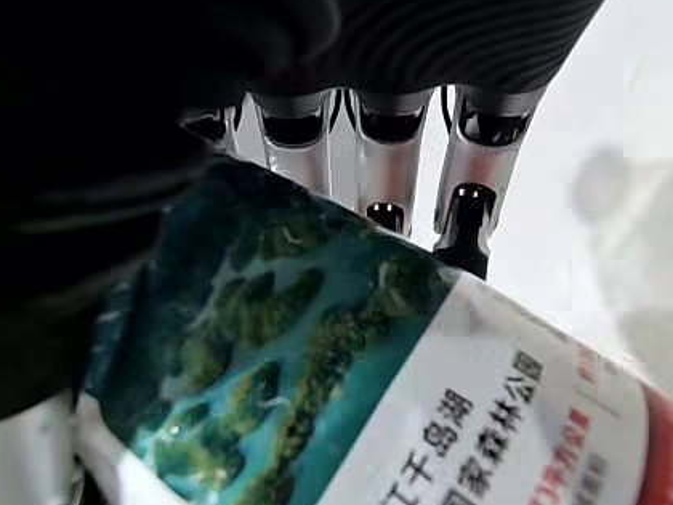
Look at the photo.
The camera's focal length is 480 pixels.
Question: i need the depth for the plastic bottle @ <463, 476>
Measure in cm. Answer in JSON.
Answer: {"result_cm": 6.3}

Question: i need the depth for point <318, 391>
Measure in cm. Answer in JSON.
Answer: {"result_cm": 7.0}

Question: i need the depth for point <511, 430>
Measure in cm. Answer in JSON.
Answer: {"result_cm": 6.5}

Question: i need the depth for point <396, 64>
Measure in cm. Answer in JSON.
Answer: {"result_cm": 7.5}

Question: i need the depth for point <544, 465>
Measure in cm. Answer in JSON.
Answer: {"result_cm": 6.3}

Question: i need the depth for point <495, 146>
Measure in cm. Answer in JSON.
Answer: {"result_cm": 12.2}

